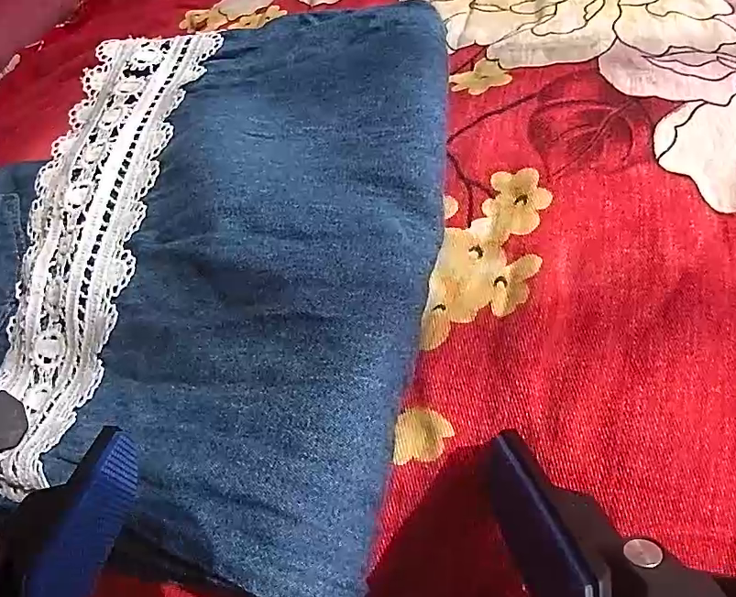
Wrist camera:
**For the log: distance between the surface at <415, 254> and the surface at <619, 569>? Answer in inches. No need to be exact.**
4 inches.

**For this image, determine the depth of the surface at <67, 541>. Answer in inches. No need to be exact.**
3 inches.

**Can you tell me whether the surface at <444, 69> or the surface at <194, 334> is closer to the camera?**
The surface at <194, 334>.

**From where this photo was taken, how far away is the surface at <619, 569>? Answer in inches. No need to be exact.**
3 inches.

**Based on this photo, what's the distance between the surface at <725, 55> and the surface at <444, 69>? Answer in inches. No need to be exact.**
4 inches.

